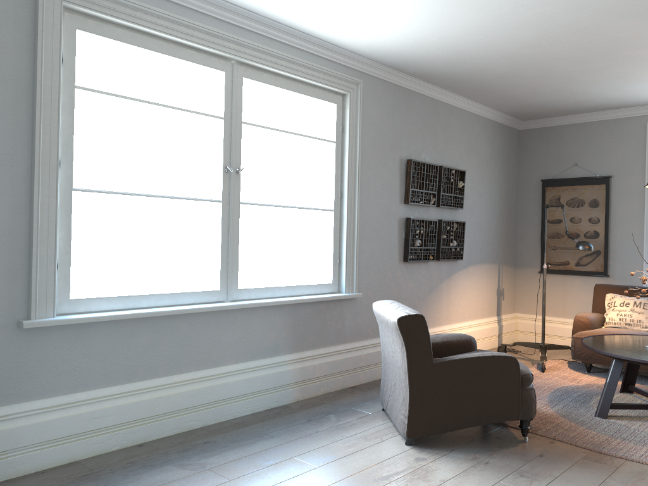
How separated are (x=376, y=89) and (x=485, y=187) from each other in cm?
217

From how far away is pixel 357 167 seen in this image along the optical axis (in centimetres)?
469

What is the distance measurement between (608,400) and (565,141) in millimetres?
3664

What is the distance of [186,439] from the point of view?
11.0 ft

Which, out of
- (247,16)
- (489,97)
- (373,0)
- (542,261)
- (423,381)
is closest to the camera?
(423,381)

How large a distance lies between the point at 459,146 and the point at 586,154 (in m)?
1.67

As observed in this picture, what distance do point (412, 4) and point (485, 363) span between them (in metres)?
2.30

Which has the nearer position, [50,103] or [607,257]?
[50,103]

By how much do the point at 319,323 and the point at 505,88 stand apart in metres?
2.99

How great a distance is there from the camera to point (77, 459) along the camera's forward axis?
3010mm

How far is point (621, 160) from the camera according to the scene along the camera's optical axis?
6.24 meters

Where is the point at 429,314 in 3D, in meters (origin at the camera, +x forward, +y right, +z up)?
(5.60, 1.05, -0.75)

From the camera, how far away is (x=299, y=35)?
4.14m

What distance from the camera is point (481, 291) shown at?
21.0 feet

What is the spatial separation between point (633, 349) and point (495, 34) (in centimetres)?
247

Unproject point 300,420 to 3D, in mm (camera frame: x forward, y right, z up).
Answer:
(3765, -159, -1215)

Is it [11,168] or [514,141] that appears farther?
[514,141]

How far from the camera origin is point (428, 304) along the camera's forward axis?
558cm

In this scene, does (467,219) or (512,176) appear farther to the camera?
(512,176)

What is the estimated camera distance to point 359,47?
442 cm

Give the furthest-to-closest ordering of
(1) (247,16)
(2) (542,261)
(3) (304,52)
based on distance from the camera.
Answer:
(2) (542,261) → (3) (304,52) → (1) (247,16)

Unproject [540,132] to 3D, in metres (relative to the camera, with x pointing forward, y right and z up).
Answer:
(6.86, 2.65, 1.31)

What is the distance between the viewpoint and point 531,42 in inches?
166
